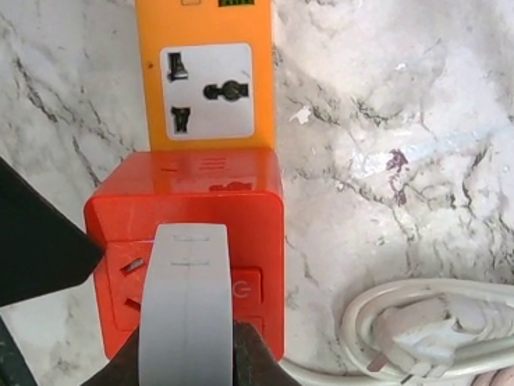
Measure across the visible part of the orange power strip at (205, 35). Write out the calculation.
Real size ≈ 4.7 cm
Edge pixels: (139, 37), (270, 34)
Size in pixels = √((270 − 139)² + (37 − 34)²) = 131 px
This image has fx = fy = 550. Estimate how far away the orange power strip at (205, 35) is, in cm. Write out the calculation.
Depth = focal length × real size / size in pixels = 550 × 4.7 / 131 = 19.7 cm
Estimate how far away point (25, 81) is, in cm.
23.8
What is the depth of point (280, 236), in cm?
15.9
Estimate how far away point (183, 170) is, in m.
0.179
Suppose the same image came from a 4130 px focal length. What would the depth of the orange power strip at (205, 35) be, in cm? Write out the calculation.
Depth = focal length × real size / size in pixels = 4130 × 4.7 / 131 = 148.2 cm
